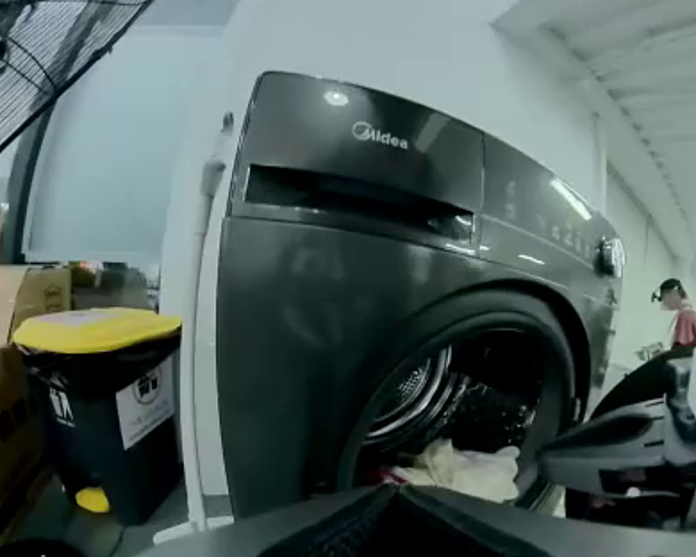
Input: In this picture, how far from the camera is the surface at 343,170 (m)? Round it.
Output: 0.21 m.
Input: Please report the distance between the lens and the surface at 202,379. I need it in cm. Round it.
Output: 68 cm.
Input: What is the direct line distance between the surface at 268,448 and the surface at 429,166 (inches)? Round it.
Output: 11 in.
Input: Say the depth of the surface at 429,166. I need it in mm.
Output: 225 mm.
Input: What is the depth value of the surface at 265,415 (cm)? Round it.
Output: 19 cm.
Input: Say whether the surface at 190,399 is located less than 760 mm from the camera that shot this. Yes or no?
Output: Yes.
